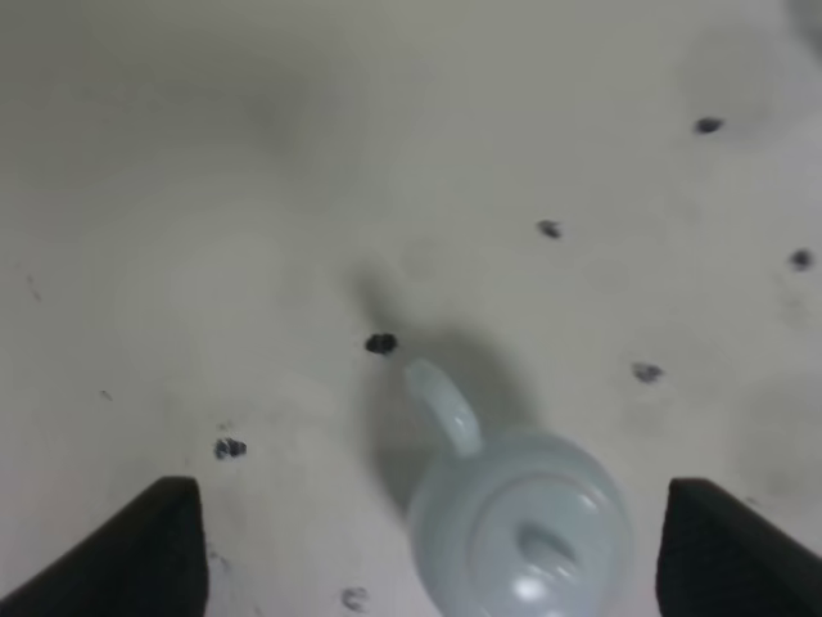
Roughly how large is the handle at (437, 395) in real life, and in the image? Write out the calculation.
Physical size ≈ 4.6 cm
Opposite edges: (411, 362), (479, 449)
Size in the image = √((479 − 411)² + (449 − 362)²) = 110 px
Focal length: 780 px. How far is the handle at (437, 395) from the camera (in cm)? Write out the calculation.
Depth = focal length × physical size / size in the image = 780 × 4.6 / 110 = 32.6 cm
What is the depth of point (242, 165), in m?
0.311
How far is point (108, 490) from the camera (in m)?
0.290
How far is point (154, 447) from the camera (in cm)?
29.4
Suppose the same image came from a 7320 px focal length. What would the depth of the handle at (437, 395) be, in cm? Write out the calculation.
Depth = focal length × physical size / size in the image = 7320 × 4.6 / 110 = 306.1 cm
